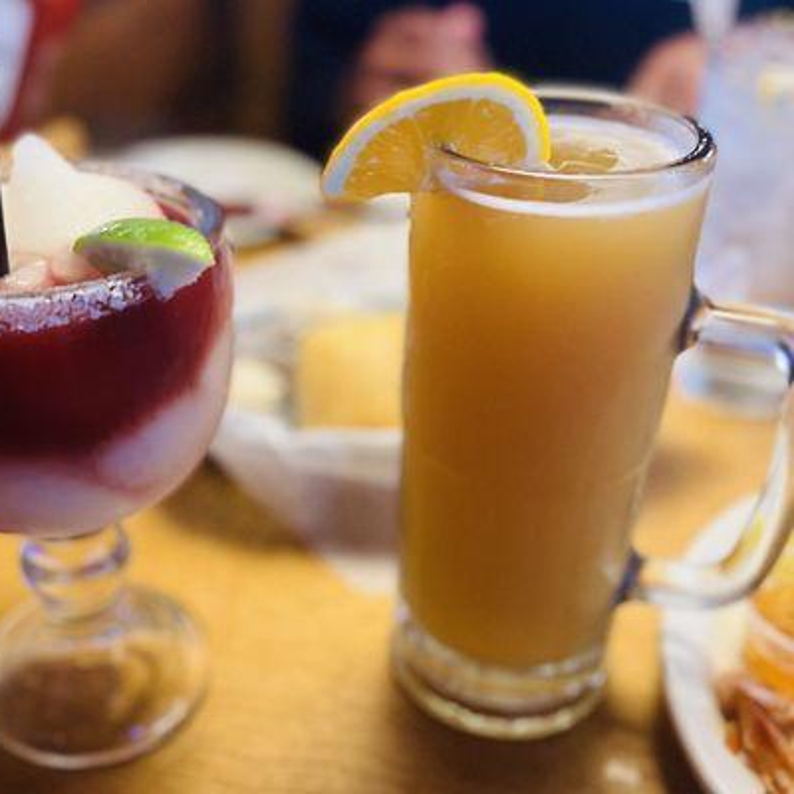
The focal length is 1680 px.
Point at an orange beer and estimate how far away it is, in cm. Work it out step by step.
Location: (536, 392)
Endpoints: (485, 661), (588, 122)
Apparent size = √((588 - 485)² + (661 - 122)²) = 549 px
Actual size ≈ 15.7 cm
Depth = focal length · actual size / apparent size = 1680 · 15.7 / 549 = 48.0 cm
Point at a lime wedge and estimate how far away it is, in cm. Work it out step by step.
Location: (149, 251)
Endpoints: (76, 241), (213, 261)
Apparent size = √((213 - 76)² + (261 - 241)²) = 138 px
Actual size ≈ 3.7 cm
Depth = focal length · actual size / apparent size = 1680 · 3.7 / 138 = 45.0 cm
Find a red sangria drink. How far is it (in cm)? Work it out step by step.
Location: (56, 425)
Endpoints: (26, 139), (92, 765)
Apparent size = √((92 - 26)² + (765 - 139)²) = 629 px
Actual size ≈ 17.4 cm
Depth = focal length · actual size / apparent size = 1680 · 17.4 / 629 = 46.5 cm
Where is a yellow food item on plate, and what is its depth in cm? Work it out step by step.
Location: (350, 372)
Endpoints: (310, 425), (394, 314)
Apparent size = √((394 - 310)² + (425 - 314)²) = 139 px
Actual size ≈ 5.2 cm
Depth = focal length · actual size / apparent size = 1680 · 5.2 / 139 = 62.8 cm
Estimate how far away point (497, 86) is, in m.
0.45
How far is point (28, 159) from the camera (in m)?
0.48
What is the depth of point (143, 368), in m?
0.45
